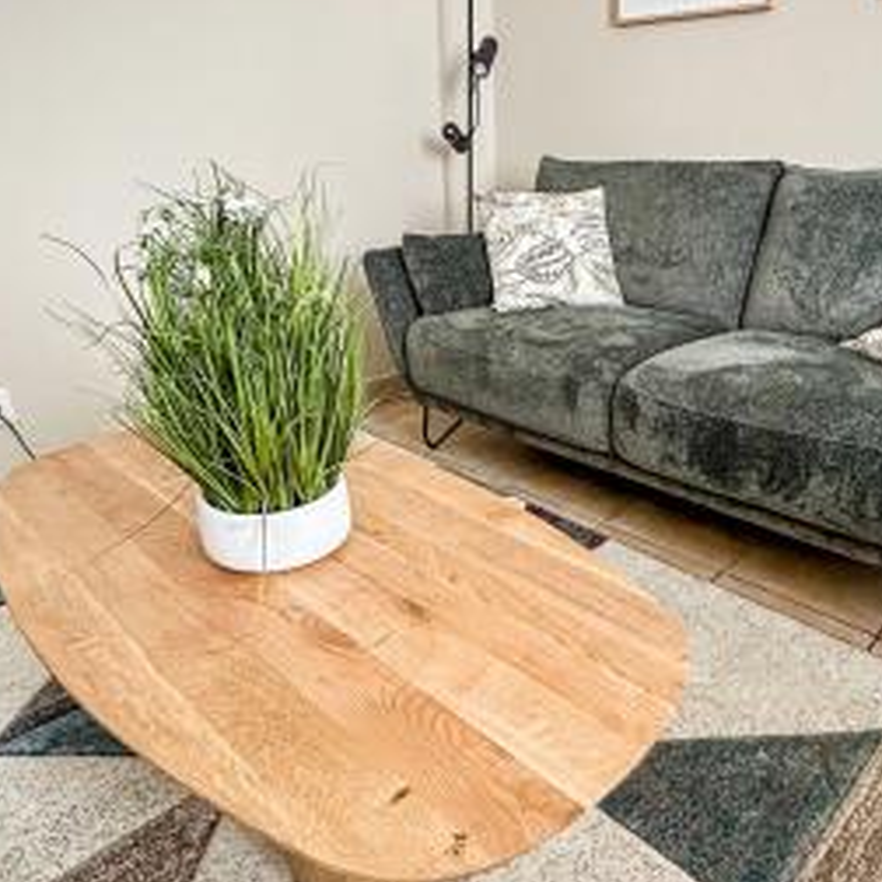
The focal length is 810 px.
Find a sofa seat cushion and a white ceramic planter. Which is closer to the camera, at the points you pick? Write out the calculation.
Sofa seat cushion: at (813, 439), depth ≈ 130.2 cm
White ceramic planter: at (274, 533), depth ≈ 93.8 cm
Compare the depths: 93.8 < 130.2
Answer: white ceramic planter
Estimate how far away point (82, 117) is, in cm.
174.1
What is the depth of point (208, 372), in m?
0.874
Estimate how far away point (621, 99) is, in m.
2.184
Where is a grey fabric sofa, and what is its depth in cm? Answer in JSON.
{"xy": [785, 369], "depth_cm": 145.7}
